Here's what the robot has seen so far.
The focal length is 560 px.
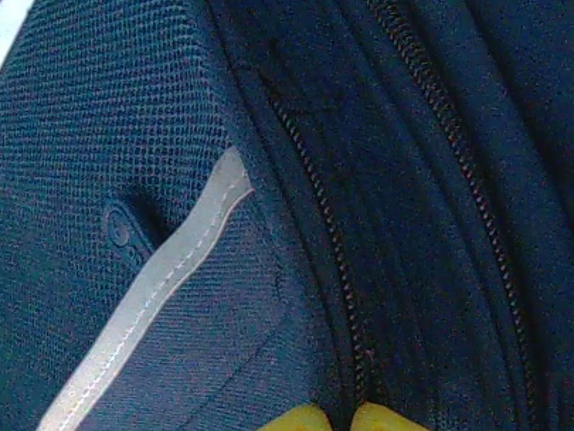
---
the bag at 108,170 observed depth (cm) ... 14.1
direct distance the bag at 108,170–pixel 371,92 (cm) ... 6.7
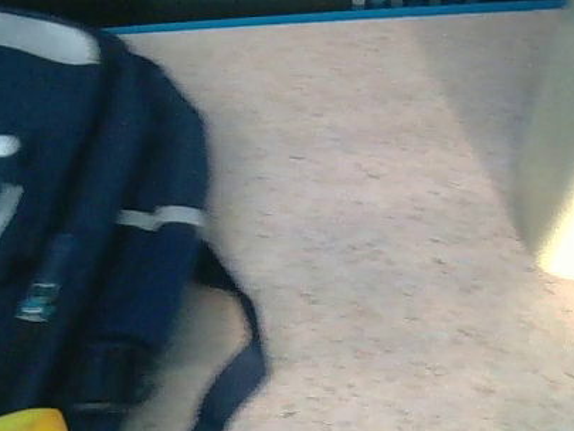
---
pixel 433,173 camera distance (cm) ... 39.2
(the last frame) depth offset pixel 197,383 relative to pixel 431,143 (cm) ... -9.6
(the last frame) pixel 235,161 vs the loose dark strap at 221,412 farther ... pixel 235,161
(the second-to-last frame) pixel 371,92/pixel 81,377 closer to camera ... pixel 371,92
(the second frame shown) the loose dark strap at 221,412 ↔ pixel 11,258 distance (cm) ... 12.7
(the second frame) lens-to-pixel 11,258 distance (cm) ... 27.1
